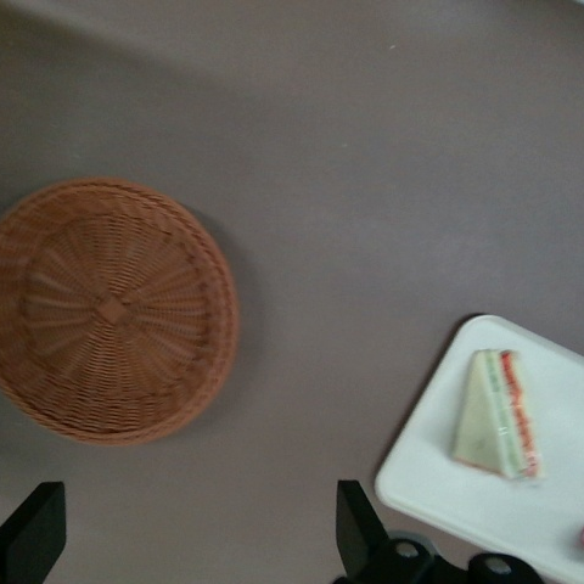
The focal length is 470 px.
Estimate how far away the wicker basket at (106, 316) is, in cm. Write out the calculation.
Actual size ≈ 28.7 cm
Opposite edges: (104, 179), (104, 443)
Apparent size = 443 − 179 = 264 px
Distance = focal length × actual size ÷ apparent size = 470 × 28.7 ÷ 264 = 51.1 cm
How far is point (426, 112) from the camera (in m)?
0.513
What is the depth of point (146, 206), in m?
0.492
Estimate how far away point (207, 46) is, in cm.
50.8
